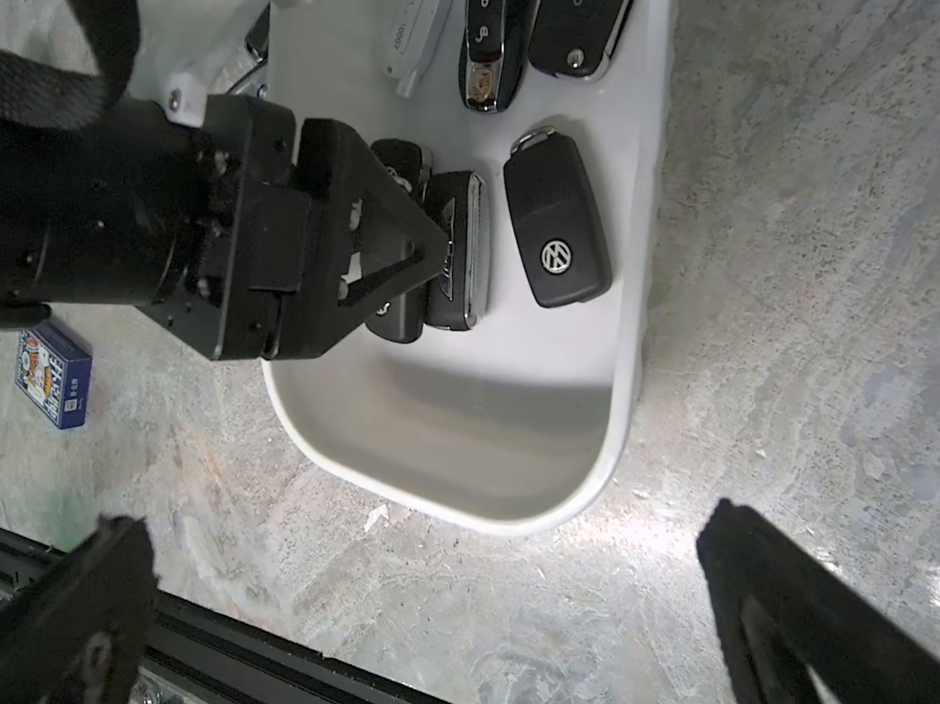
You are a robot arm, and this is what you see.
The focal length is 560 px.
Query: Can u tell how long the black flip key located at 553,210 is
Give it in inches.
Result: 2.8
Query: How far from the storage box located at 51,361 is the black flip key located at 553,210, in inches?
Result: 17.1
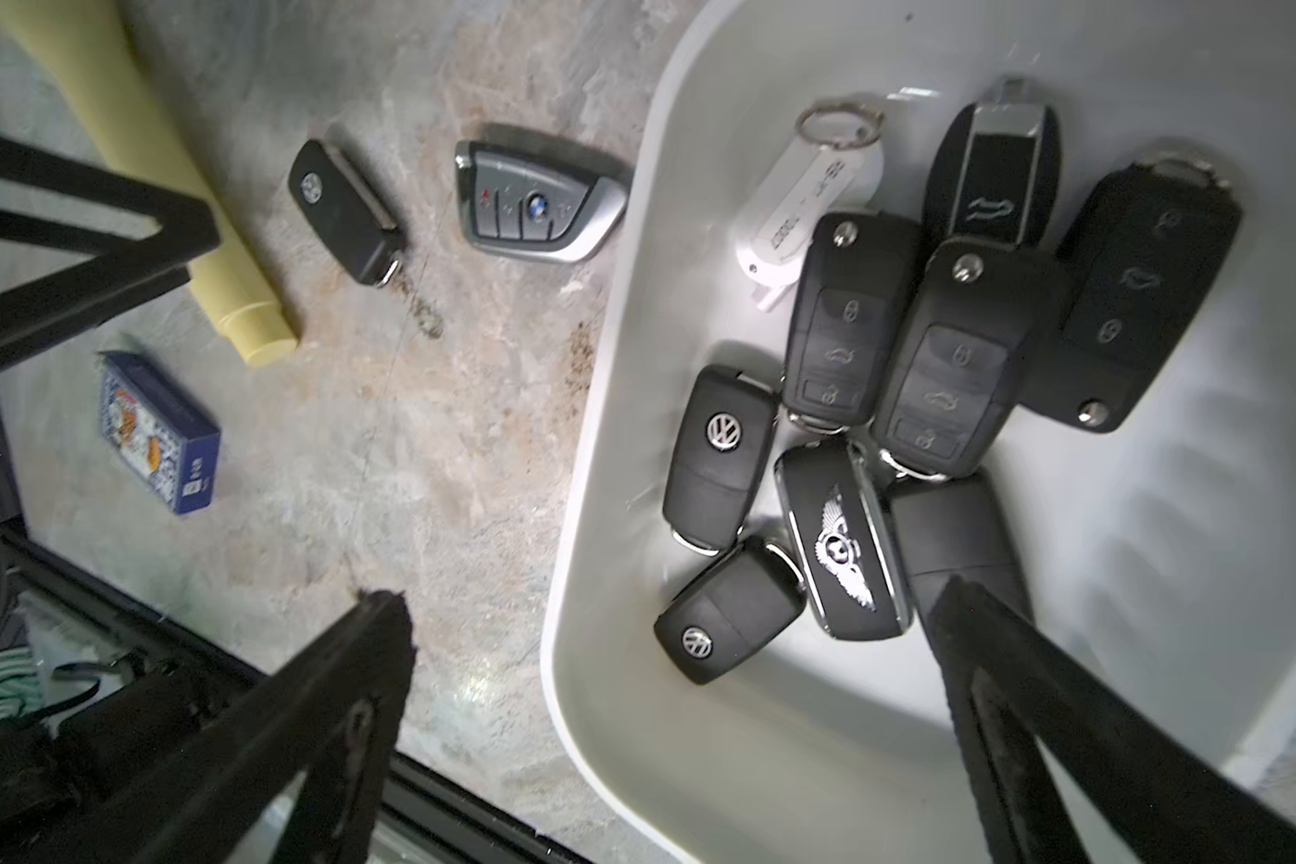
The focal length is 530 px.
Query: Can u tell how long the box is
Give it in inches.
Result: 3.9
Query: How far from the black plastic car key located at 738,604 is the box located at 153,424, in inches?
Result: 14.4
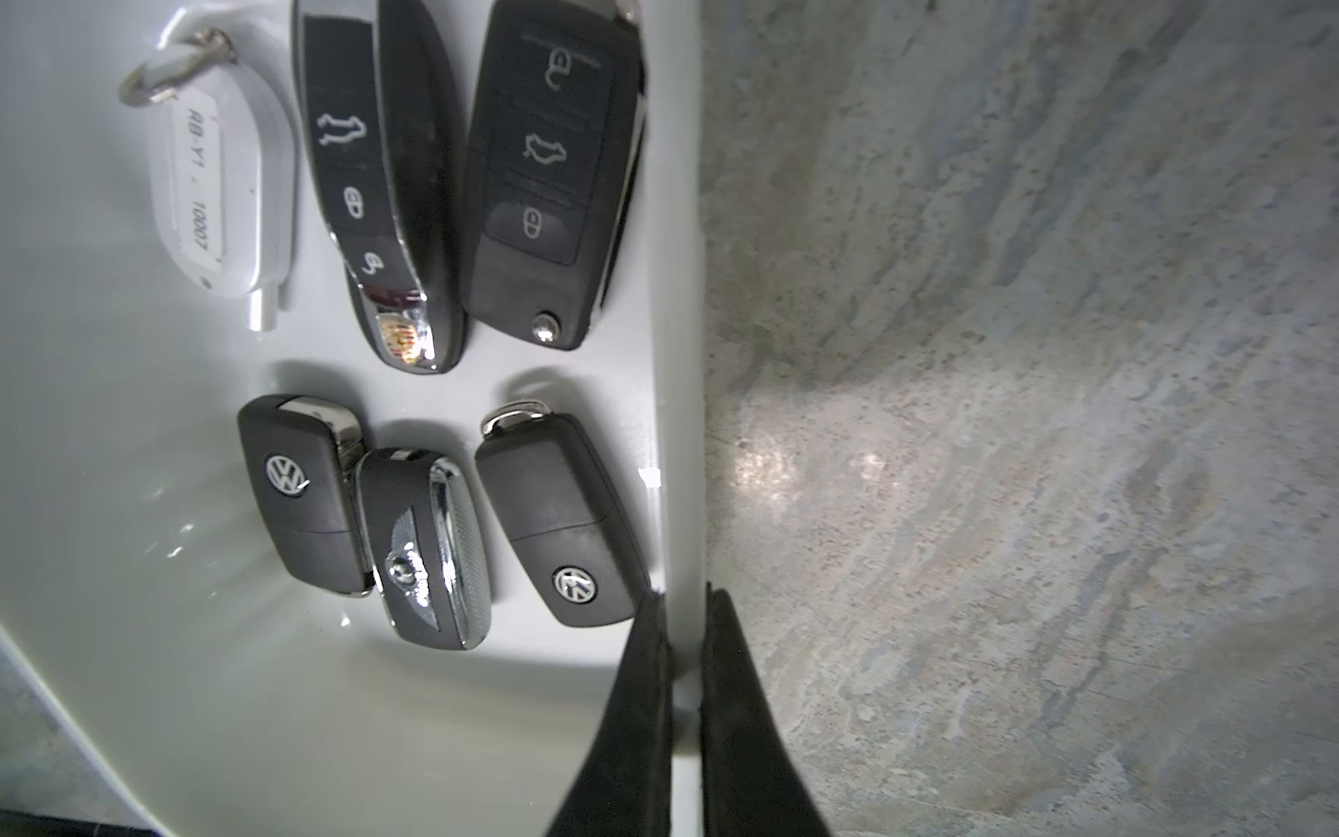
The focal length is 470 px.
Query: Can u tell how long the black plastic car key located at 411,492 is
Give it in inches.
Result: 2.4
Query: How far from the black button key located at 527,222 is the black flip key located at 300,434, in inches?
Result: 3.6
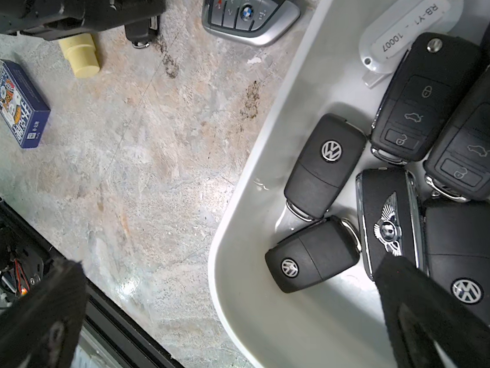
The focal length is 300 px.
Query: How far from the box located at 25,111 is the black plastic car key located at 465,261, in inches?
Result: 17.1
